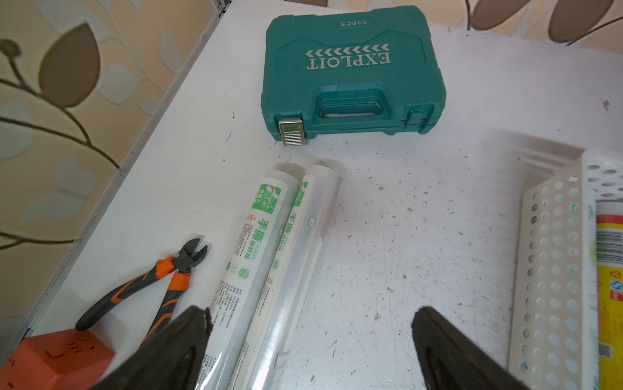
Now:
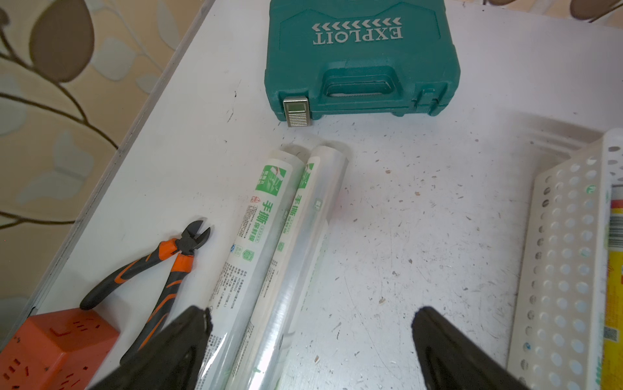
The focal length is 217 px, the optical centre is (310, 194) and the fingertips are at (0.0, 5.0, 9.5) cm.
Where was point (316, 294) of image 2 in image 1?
[311, 312]
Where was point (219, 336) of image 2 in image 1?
[214, 356]
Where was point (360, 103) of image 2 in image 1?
[352, 123]
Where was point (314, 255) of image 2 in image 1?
[309, 273]
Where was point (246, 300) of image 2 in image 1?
[241, 318]
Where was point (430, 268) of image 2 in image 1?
[424, 283]
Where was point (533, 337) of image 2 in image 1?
[529, 356]
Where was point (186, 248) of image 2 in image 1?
[183, 266]
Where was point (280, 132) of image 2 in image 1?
[276, 151]
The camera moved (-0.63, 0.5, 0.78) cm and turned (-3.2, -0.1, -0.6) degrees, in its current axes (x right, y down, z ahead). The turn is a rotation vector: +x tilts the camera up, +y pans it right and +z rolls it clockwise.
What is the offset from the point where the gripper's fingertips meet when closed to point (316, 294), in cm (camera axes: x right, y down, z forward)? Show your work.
Same point in image 1: (311, 312)
Lens distortion: small
With the camera's turn undone = (311, 312) rotated by (3.2, 0.1, 0.6) degrees = (310, 297)
Shift in x = 310 - 316 = -6 px, too small to triangulate
Depth ≈ 25.6 cm
Right of the camera ≈ 0.7 cm
Down from the camera ≈ 11.1 cm
From the fingertips = (right, down, depth) - fingertips = (0.7, 11.1, 25.6) - (0.0, 5.0, 9.5) = (0.7, 6.1, 16.1) cm
If I closed now, would that point be between the fingertips? no
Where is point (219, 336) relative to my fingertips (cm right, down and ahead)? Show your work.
Same point in image 1: (214, 356)
Lens distortion: small
With the camera's turn undone = (214, 356) rotated by (3.2, 0.1, 0.6) degrees = (217, 337)
Shift in x = 217 - 219 = -2 px, too small to triangulate
Depth ≈ 20.7 cm
Right of the camera ≈ -8.7 cm
Down from the camera ≈ 12.7 cm
From the fingertips = (right, down, depth) - fingertips = (-8.7, 12.7, 20.7) - (0.0, 5.0, 9.5) = (-8.7, 7.7, 11.2) cm
If I closed now, would that point be between the fingertips? no
